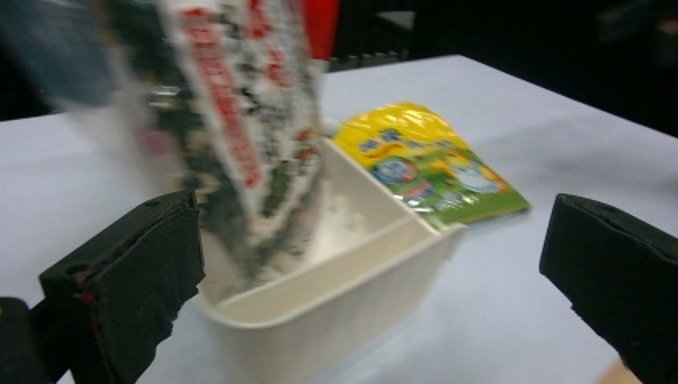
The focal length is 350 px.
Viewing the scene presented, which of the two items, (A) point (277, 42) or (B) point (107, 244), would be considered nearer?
(B) point (107, 244)

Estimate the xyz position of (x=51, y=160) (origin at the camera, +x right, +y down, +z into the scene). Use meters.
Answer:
(-0.276, -0.031, 0.331)

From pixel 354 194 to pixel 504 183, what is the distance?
0.15 meters

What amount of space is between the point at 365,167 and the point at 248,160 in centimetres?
18.4

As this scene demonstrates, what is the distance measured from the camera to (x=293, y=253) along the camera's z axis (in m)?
0.23

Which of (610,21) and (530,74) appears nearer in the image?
(610,21)

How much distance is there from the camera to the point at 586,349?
0.723 feet

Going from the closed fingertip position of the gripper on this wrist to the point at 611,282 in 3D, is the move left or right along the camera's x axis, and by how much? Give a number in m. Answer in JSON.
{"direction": "right", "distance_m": 0.046}

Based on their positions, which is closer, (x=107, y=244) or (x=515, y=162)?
(x=107, y=244)

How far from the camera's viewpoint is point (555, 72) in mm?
1048

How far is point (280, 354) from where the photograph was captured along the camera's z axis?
0.15m

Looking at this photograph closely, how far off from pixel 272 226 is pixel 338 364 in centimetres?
8.9

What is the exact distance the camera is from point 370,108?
0.48 meters

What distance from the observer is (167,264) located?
0.07 meters

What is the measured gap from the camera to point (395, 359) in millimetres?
205

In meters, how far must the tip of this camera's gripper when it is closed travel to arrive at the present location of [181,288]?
0.06

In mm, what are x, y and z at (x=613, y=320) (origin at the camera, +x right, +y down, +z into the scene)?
(56, 26, 70)

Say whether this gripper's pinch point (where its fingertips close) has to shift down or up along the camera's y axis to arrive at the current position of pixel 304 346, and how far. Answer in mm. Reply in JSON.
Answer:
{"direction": "down", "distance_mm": 62}

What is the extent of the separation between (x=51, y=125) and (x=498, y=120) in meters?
0.55

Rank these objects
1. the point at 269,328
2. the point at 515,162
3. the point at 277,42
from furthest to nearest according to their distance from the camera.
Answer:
the point at 515,162 → the point at 277,42 → the point at 269,328

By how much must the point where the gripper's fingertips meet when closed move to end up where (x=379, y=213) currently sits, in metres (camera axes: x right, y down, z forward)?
(0.020, 0.008, 0.141)

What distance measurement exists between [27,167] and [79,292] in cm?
36.8

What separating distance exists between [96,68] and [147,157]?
35 millimetres

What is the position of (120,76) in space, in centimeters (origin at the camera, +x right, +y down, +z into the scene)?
(-7.5, -4.0, 11.9)

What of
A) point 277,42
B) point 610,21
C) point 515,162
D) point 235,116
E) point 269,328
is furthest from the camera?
point 515,162

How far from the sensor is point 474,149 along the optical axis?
16.09 inches

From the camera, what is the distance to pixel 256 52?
17.0 cm
